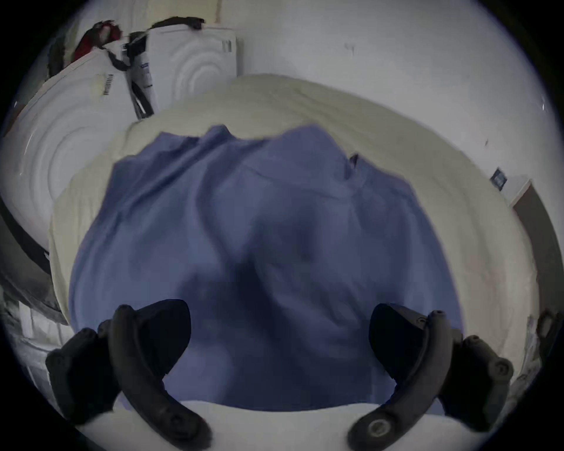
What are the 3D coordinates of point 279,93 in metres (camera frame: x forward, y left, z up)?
(0.368, 0.008, 0.369)

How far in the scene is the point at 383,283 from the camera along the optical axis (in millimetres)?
111

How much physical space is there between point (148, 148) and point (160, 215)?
178 millimetres

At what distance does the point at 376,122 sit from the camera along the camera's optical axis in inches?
12.30

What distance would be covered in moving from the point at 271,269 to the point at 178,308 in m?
0.066

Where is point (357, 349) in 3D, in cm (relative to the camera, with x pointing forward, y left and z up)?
(8.5, -5.1, -8.4)

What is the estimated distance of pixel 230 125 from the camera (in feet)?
0.771

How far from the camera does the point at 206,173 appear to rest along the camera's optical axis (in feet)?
0.489

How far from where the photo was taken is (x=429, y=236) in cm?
13.7

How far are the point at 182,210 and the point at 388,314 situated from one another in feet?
0.557

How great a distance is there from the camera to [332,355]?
84mm

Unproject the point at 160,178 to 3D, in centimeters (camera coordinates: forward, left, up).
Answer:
(15.1, 13.8, 5.5)

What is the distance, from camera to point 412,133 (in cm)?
33.9

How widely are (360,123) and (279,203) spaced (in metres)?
0.293

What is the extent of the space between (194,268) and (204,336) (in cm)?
5.0

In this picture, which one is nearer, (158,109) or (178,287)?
(178,287)

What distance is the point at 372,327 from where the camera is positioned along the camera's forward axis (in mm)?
76

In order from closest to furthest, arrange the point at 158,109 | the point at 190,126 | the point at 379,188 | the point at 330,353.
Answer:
the point at 330,353
the point at 379,188
the point at 190,126
the point at 158,109

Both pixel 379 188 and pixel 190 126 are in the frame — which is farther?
pixel 190 126

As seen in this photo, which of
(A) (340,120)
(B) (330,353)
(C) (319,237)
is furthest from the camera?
(A) (340,120)

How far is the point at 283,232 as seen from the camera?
130 millimetres

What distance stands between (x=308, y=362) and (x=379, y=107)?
0.740 meters

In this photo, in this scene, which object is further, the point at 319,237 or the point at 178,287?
the point at 319,237
